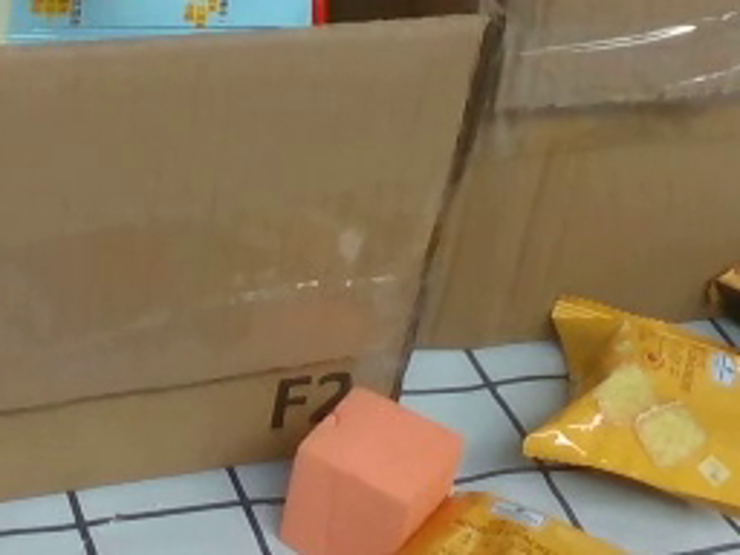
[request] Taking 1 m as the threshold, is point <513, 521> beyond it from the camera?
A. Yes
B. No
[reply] B.
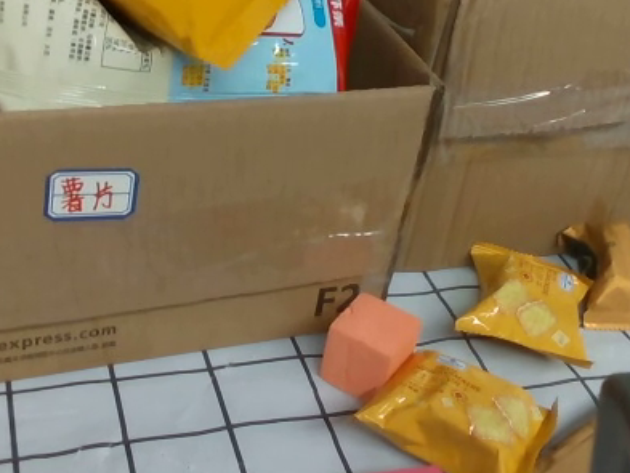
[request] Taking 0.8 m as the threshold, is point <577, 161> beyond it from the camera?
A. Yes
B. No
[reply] B.
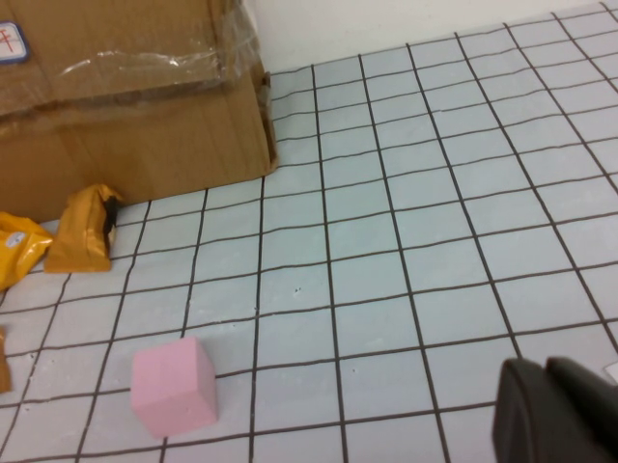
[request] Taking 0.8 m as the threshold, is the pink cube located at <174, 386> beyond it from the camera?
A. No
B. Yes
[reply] A.
